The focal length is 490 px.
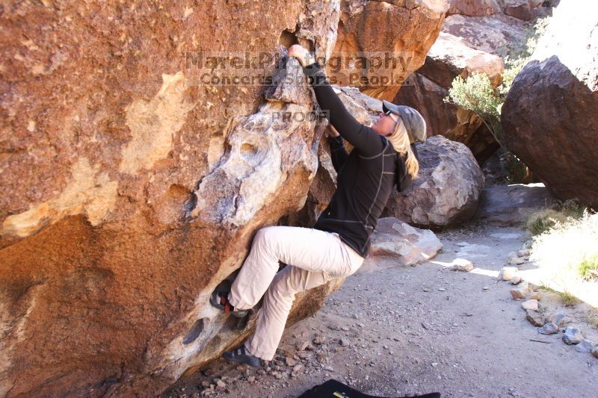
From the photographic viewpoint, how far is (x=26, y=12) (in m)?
1.70

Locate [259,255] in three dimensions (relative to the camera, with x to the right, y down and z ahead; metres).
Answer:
(-0.21, 0.29, 2.52)

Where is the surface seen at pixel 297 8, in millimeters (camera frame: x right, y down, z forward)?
(-6, -1060, 2715)

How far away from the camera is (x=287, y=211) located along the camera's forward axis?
297 cm

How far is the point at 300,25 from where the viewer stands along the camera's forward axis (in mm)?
2771

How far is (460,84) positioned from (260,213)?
28.2 ft

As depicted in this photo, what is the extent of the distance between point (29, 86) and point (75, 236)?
2.30 ft

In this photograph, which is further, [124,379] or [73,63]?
[124,379]

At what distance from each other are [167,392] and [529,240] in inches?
185

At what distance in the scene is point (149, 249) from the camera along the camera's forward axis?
2.36m

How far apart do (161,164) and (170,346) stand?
99cm

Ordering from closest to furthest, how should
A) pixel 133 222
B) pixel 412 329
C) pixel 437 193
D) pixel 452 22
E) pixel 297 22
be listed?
pixel 133 222 < pixel 297 22 < pixel 412 329 < pixel 437 193 < pixel 452 22

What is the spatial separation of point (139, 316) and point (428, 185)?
5460mm

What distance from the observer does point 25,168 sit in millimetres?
1790

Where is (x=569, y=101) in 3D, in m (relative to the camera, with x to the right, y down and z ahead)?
(3.43, -1.23, 6.19)

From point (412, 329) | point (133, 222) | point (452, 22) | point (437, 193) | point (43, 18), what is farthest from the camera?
point (452, 22)

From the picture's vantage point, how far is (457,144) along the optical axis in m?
8.12

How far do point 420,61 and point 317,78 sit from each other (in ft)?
22.7

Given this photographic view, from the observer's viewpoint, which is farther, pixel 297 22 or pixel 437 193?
pixel 437 193

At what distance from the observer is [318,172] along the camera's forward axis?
11.1ft

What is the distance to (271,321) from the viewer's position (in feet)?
9.09

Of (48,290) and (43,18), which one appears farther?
(48,290)

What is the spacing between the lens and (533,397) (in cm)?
289
